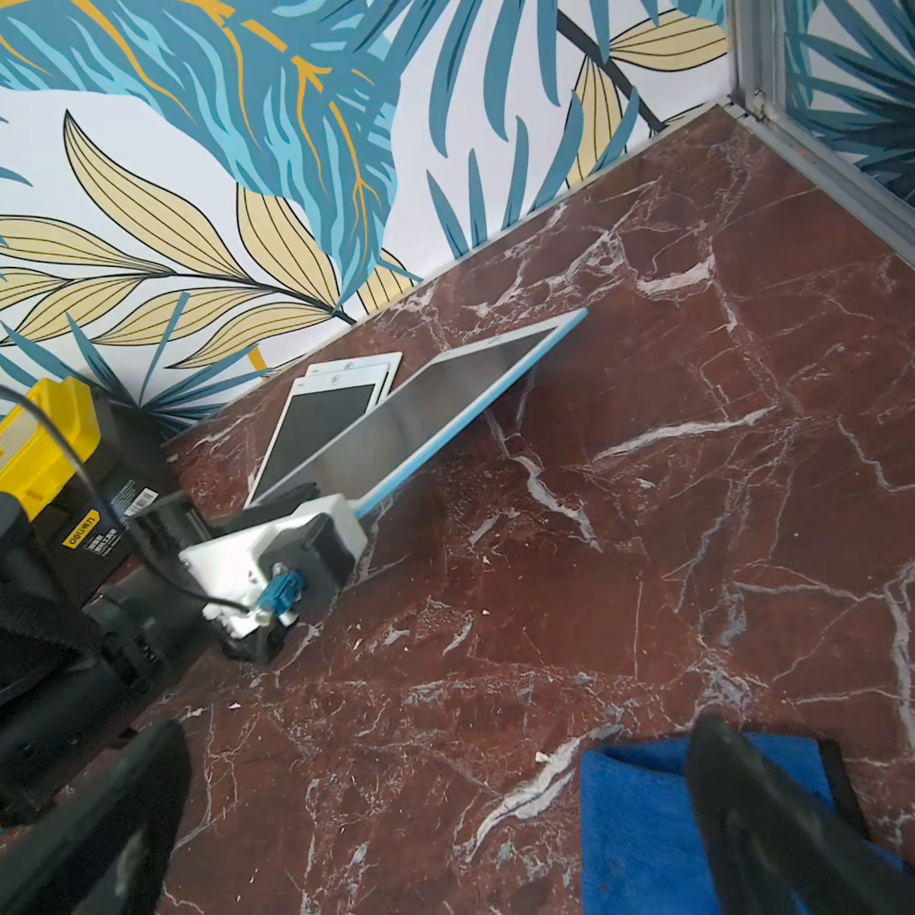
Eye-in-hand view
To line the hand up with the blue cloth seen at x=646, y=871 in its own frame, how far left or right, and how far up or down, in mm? 116 millimetres right, 231 millimetres down
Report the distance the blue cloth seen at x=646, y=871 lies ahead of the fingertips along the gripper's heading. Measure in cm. Roughly 9.4 centimetres
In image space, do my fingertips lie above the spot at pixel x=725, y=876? Yes
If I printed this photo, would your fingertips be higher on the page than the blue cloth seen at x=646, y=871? Yes
